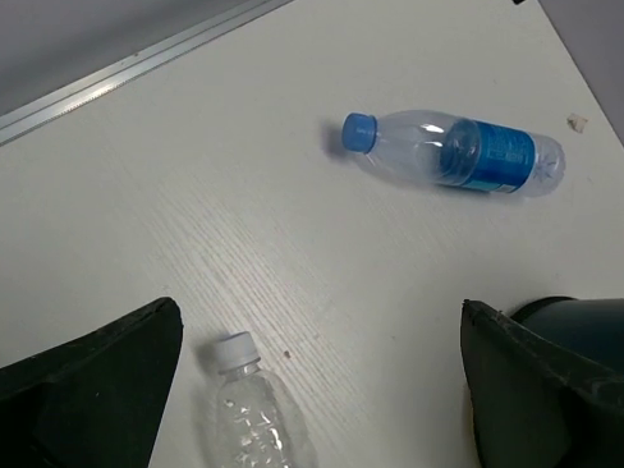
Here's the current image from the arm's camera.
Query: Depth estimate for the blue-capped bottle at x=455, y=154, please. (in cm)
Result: 44.2 centimetres
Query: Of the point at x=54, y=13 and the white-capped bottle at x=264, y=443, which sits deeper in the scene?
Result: the white-capped bottle at x=264, y=443
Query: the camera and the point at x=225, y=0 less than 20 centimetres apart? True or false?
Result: false
